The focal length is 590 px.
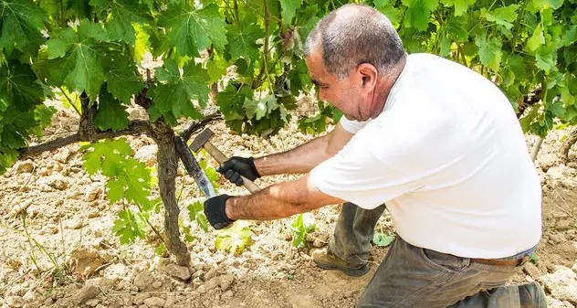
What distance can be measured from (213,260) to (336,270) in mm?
768

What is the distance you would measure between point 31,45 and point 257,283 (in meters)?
2.00

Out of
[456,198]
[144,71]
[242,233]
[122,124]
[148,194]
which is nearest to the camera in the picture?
[456,198]

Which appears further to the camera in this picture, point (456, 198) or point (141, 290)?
point (141, 290)

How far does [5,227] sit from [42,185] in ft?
1.33

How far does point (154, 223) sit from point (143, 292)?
22.8 inches

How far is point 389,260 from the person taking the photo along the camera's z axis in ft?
8.84

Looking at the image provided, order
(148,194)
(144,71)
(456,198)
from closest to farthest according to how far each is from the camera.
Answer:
1. (456,198)
2. (148,194)
3. (144,71)

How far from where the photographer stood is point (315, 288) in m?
3.56

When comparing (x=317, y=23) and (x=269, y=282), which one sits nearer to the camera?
(x=317, y=23)

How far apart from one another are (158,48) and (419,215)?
135 cm

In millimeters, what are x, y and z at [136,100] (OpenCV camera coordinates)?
(-705, -246, 2754)

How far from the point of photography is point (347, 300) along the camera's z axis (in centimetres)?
347

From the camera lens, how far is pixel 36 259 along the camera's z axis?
353 centimetres

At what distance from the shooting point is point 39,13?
1.98 metres

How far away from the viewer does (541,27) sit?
9.94 feet

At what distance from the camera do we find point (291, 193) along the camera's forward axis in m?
2.28

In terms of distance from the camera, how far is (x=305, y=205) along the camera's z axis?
7.44ft

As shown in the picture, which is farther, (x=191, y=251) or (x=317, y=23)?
(x=191, y=251)

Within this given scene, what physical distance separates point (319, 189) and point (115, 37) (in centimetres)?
91

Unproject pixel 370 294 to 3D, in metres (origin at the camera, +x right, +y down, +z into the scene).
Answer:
(0.37, 0.64, 2.72)

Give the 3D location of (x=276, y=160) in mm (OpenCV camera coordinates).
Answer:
(-63, 33, 3031)

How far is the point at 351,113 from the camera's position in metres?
2.29
